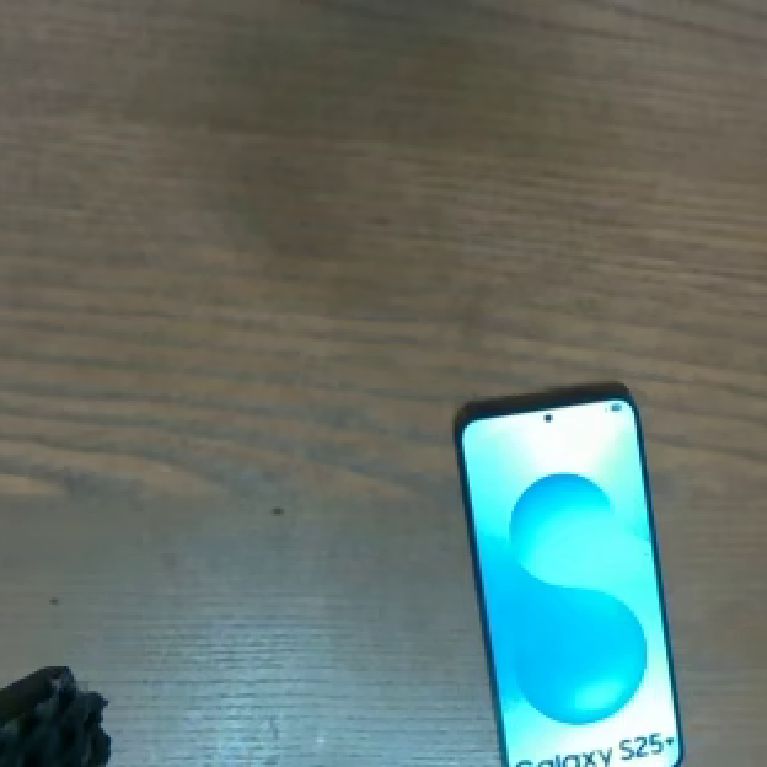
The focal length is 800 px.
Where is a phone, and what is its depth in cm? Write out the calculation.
Pixel: (564, 544)
Endpoints: (480, 604), (660, 578)
Size in the image = √((660 - 480)² + (604 - 578)²) = 182 px
Real size ≈ 7.4 cm
Distance from the camera = focal length · real size / size in the image = 800 · 7.4 / 182 = 32.5 cm
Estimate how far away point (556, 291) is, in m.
0.328
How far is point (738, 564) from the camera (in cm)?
34.1
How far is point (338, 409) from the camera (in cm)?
31.5
